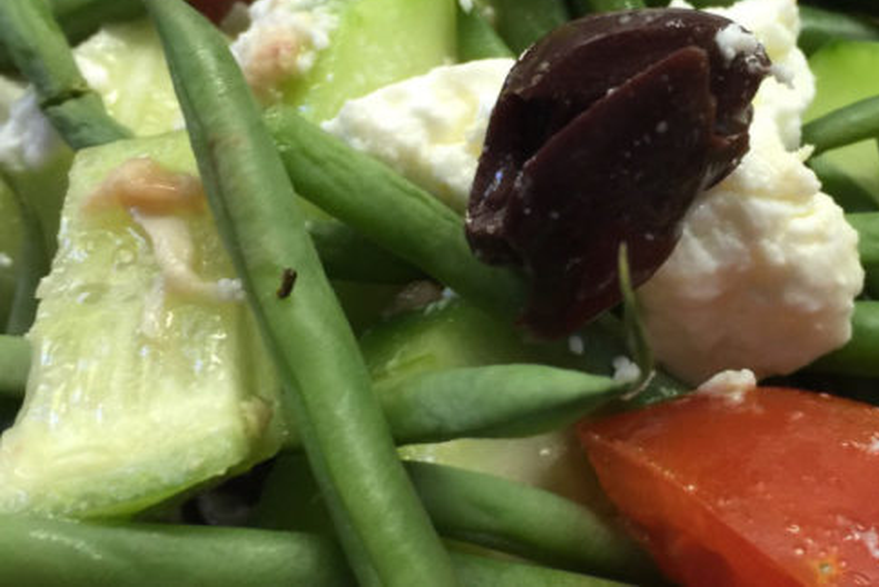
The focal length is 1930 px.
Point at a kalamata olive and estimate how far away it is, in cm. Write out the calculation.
Pixel: (607, 151)
Endpoints: (523, 322), (712, 17)
Size in pixels = √((712 - 523)² + (322 - 17)²) = 359 px
Real size ≈ 2.4 cm
Depth = focal length × real size / size in pixels = 1930 × 2.4 / 359 = 12.9 cm
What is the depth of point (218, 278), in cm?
12.8
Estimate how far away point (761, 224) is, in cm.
13.4
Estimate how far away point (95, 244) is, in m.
0.130
